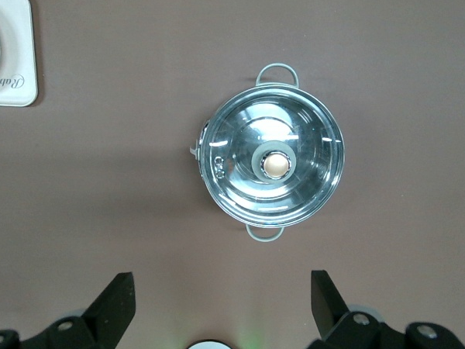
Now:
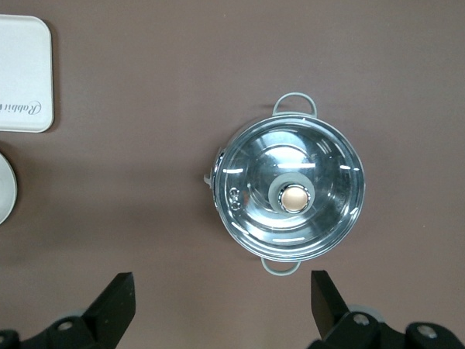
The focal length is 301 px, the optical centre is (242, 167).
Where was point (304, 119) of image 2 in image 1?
[285, 89]
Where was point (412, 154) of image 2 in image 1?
[392, 126]
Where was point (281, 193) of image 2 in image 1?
[263, 160]
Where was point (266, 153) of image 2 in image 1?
[250, 125]
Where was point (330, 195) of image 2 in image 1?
[313, 164]
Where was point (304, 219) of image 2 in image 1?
[288, 188]
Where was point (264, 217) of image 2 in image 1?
[249, 187]
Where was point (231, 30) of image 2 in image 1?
[214, 2]
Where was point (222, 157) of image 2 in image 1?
[206, 128]
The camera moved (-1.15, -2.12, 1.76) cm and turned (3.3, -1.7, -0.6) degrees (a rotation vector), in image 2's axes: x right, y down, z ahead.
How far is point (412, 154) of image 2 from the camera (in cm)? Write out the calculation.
Same point in image 1: (392, 126)
Lens distortion: small
With the camera's turn undone = (392, 126) rotated by (-3.3, 1.7, 0.6) degrees = (403, 145)
Parallax in x = 403 - 412 = -9 px, too small to triangulate
Depth ≈ 60.6 cm
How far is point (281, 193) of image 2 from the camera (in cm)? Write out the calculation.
Same point in image 1: (263, 160)
Lens distortion: small
With the camera's turn undone = (263, 160) rotated by (-3.3, 1.7, 0.6) degrees = (272, 178)
Parallax in y = 178 - 193 = -15 px
Pixels from centre = 178 - 167 = 11 px
Depth = (focal length · move down - pixels from centre · move ahead) / parallax = (301 · (-2.12) - 11 · 1.76) / (-15) = (-638.12 - 19.36) / (-15) = -657.48 / (-15) = 43.8 cm
